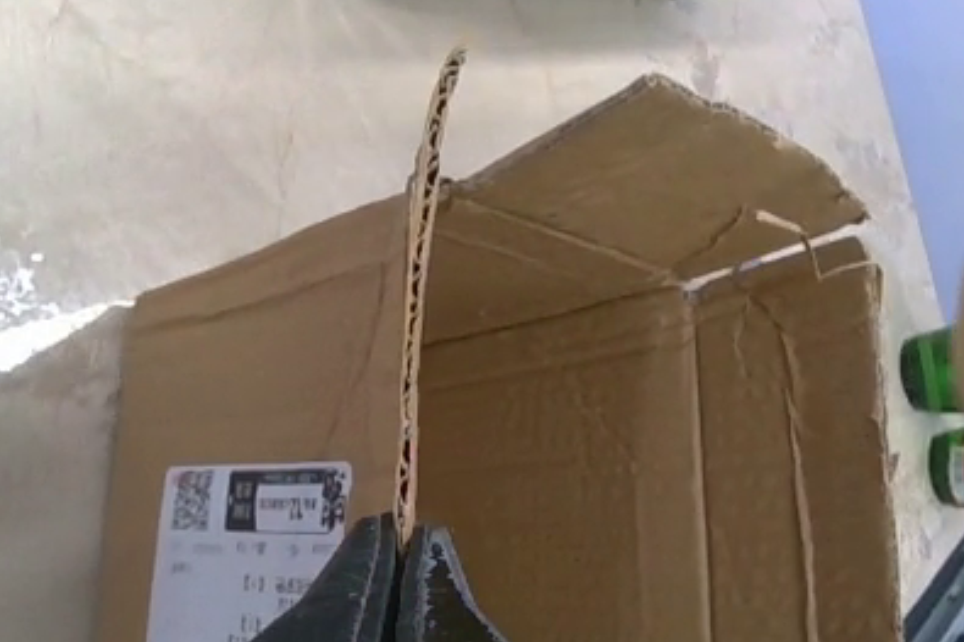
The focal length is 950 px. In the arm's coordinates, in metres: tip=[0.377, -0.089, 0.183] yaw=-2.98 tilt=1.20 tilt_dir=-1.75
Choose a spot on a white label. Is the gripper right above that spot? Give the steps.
White label: at (247, 530)
Where the gripper would land: (33, 573)
Error right in the picture ≈ 0.009 m
Error up in the picture ≈ 0.007 m
Picture right, in the arm's axes = (cos(yaw), sin(yaw)) = (cos(-2.98), sin(-2.98)) = (-0.987, -0.161)
Picture up, in the arm's axes = (-sin(yaw), cos(yaw)) = (0.161, -0.987)
Move = error right × picture right + error up × picture up = 0.009 × (-0.987, -0.161) + 0.007 × (0.161, -0.987) = (-0.008, -0.008) m
Goal = tip + move = (0.377, -0.089) + (-0.008, -0.008) = (0.369, -0.097) m
Length of the move = √((-0.008)² + (-0.008)²) = 0.011 m
Lined up (within 0.02 m)? 0.011 < 0.02, so yes
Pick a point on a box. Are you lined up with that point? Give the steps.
Box: at (638, 340)
Where the gripper would land: (33, 573)
Error right in the picture ≈ 0.127 m
Error up in the picture ≈ 0.068 m
Picture right, in the arm's axes = (cos(yaw), sin(yaw)) = (cos(-2.98), sin(-2.98)) = (-0.987, -0.161)
Picture up, in the arm's axes = (-sin(yaw), cos(yaw)) = (0.161, -0.987)
Move = error right × picture right + error up × picture up = 0.127 × (-0.987, -0.161) + 0.068 × (0.161, -0.987) = (-0.114, -0.088) m
Goal = tip + move = (0.377, -0.089) + (-0.114, -0.088) = (0.263, -0.177) m
Length of the move = √((-0.114)² + (-0.088)²) = 0.144 m
Lined up (within 0.02 m)? 0.144 ≥ 0.02, so no
